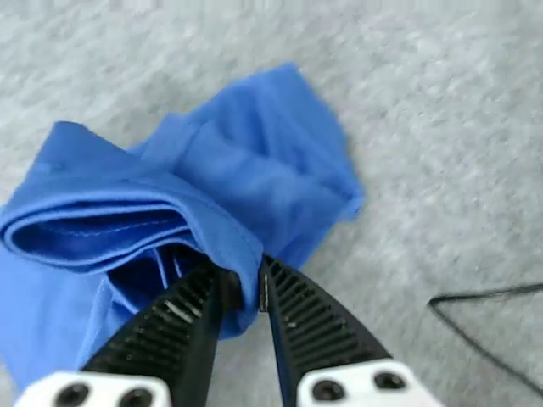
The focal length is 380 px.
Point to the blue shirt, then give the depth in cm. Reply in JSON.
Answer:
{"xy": [247, 178], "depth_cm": 18.6}

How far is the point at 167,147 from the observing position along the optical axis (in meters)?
0.189

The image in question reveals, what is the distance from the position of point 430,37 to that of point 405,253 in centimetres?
13.8

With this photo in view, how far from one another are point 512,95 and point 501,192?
0.066 meters

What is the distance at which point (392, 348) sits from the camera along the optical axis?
22.1cm

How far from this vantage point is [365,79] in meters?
0.239

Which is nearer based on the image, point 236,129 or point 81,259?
point 81,259

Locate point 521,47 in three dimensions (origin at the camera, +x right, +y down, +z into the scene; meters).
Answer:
(0.173, -0.100, 0.257)

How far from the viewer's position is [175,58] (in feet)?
0.749

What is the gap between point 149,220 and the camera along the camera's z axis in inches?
5.52

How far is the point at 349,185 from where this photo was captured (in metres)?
0.204

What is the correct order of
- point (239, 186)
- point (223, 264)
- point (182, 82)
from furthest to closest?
1. point (182, 82)
2. point (239, 186)
3. point (223, 264)

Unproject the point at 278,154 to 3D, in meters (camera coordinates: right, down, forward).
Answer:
(0.009, -0.023, 0.200)

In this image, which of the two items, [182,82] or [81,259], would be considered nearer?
[81,259]

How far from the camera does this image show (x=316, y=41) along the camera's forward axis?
239mm

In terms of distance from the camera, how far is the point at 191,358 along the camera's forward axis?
84 millimetres

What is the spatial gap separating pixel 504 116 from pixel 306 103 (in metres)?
0.136

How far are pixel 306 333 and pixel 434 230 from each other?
6.79 inches
